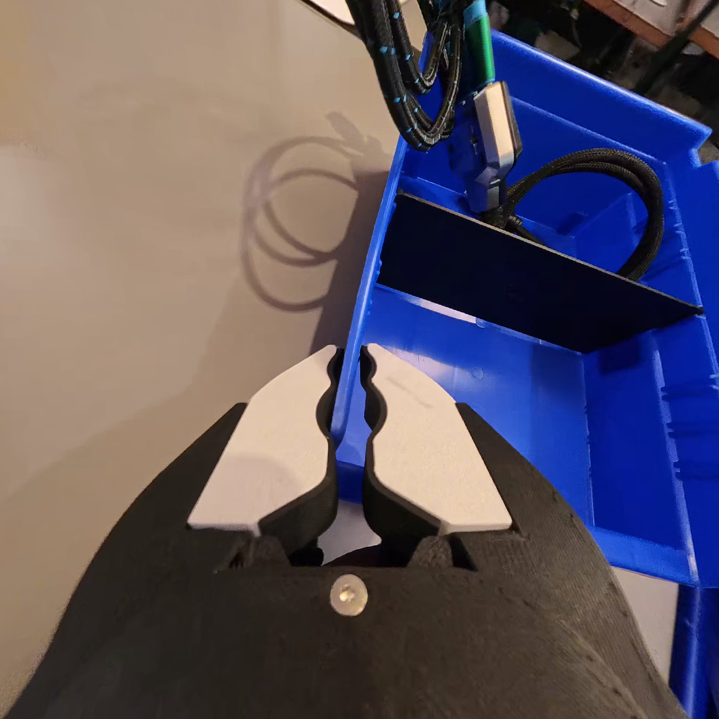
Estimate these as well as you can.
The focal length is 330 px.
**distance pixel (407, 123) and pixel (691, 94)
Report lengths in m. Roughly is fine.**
1.70 m

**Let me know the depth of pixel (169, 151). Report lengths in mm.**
250 mm

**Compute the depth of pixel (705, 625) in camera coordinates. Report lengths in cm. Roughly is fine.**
21 cm

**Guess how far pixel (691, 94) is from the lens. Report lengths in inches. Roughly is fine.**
46 in

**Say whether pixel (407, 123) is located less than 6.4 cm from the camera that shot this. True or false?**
false

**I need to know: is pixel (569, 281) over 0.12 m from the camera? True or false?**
true

